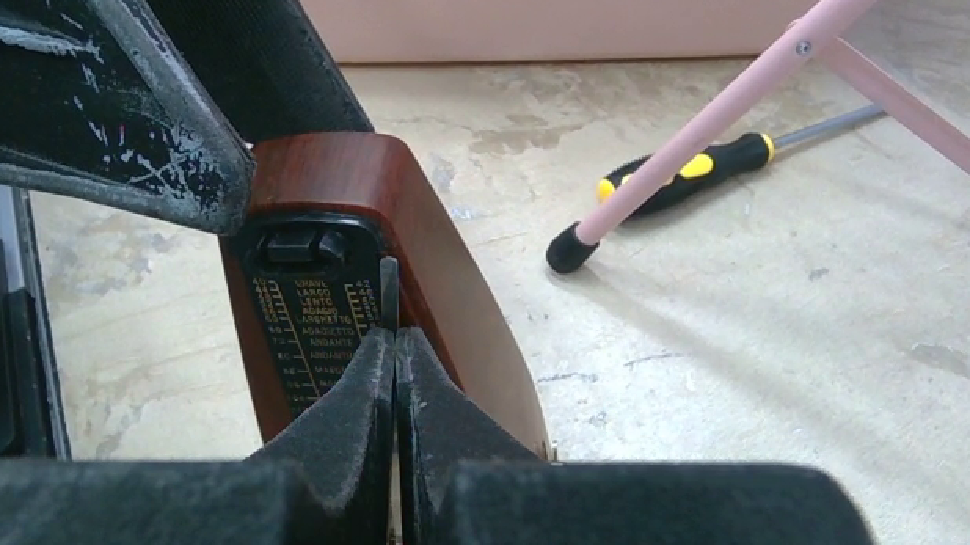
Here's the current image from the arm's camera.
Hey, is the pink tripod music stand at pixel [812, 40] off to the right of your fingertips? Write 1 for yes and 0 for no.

1

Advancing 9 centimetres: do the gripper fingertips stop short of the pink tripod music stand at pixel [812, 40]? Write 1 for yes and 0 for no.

1

